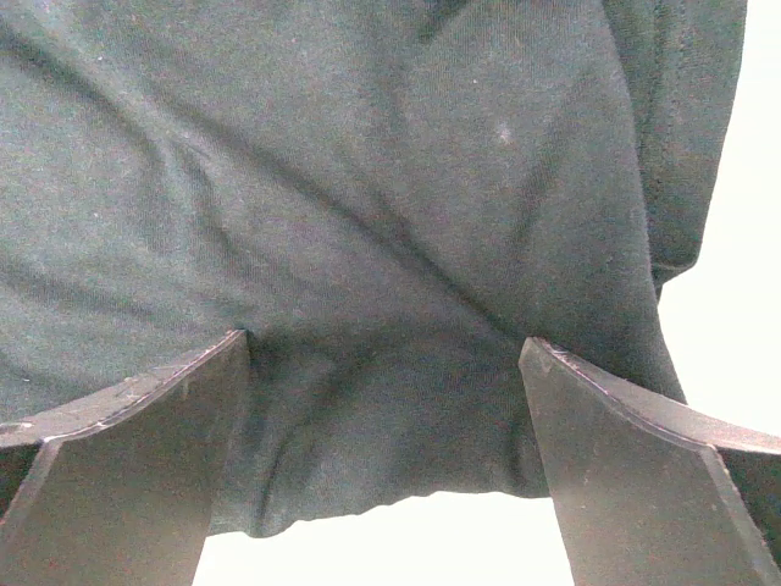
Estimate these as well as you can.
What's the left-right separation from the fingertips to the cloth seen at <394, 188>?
right by 0.3 cm
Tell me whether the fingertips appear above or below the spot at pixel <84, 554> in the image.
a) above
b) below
a)
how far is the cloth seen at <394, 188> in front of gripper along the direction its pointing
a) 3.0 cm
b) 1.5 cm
a)
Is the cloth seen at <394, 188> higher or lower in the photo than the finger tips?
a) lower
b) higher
b)
